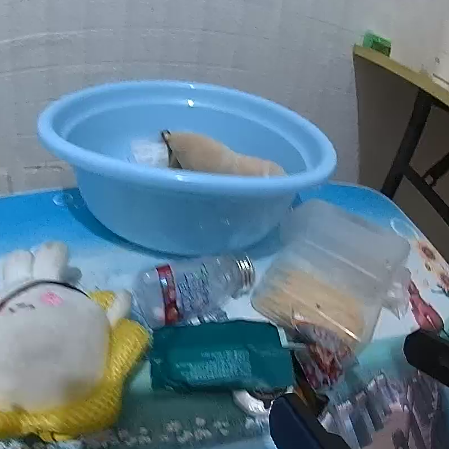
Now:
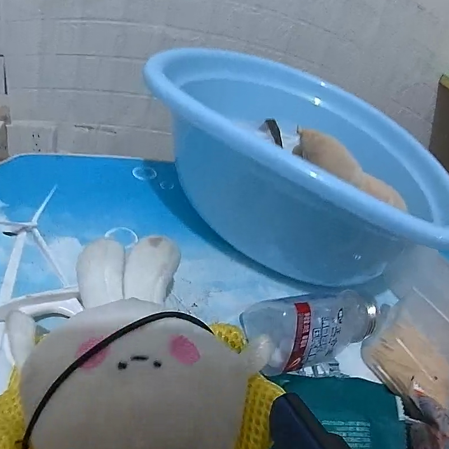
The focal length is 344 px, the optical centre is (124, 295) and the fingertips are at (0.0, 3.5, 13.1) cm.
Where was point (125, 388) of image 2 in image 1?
[10, 322]
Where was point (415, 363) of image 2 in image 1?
[294, 297]
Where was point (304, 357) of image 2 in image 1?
[179, 308]
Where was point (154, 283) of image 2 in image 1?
[51, 272]
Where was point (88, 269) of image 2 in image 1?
[8, 272]
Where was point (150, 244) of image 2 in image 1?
[46, 248]
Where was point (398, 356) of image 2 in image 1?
[280, 296]
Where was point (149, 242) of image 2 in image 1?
[45, 246]
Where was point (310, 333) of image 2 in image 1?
[176, 288]
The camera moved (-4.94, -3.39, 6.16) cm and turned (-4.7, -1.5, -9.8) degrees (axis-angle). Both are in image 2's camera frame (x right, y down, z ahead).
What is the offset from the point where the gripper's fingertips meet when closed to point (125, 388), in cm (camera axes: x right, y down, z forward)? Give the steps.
In image 1: (10, 322)
Lens distortion: small
Corrected for the turn = (10, 322) rotated by (4.7, 1.5, 9.8) degrees = (19, 275)
Parallax in y = 275 − 388 = -113 px
Pixels from centre = 275 − 295 = -20 px
Depth = (focal length × move down − pixels from centre × move ahead) / parallax = (344 × (-3.39) − (-20) × 6.16) / (-113) = (-1166.16 − (-123.2)) / (-113) = -1042.96 / (-113) = 9.2 cm
Right of the camera = (x − centre x) × depth / focal length = (125 − 124) × 9.2 / 344 = 0.0 cm
Down from the camera = (y − centre y) × depth / focal length = (388 − 295) × 9.2 / 344 = 2.5 cm
From the fingertips = (right, down, depth) − fingertips = (0.0, 2.5, 9.2) − (0.0, 3.5, 13.1) = (0.0, -1.0, -3.9) cm
Between the fingers? no
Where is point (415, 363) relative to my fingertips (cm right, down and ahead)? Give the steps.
In image 1: (294, 297)
Lens distortion: too large to triangulate
Estimated depth ≈ 15.7 cm
Right of the camera ≈ 18.5 cm
Down from the camera ≈ 4.3 cm
From the fingertips = (right, down, depth) − fingertips = (18.5, 4.3, 15.7) − (0.0, 3.5, 13.1) = (18.5, 0.8, 2.6) cm
Between the fingers? no
